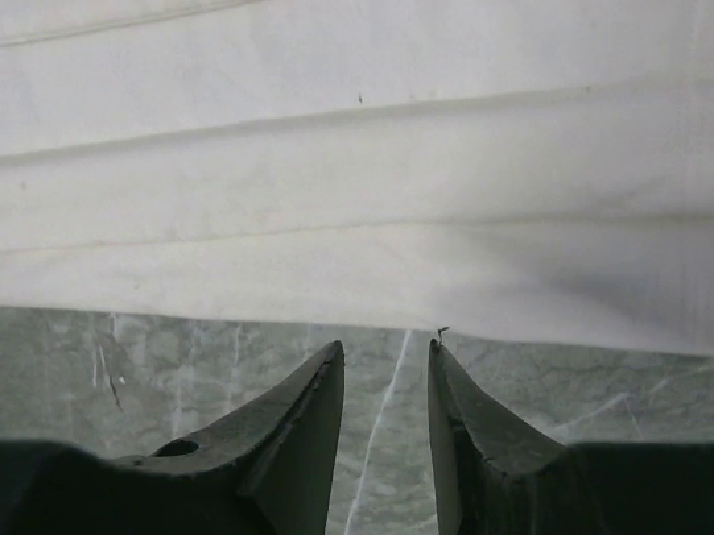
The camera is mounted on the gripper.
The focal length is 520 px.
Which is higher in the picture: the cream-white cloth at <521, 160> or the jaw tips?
the cream-white cloth at <521, 160>
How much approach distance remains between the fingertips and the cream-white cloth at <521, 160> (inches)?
2.5 in
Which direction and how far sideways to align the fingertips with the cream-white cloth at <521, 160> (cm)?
right 4.4 cm
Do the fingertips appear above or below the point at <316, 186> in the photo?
below
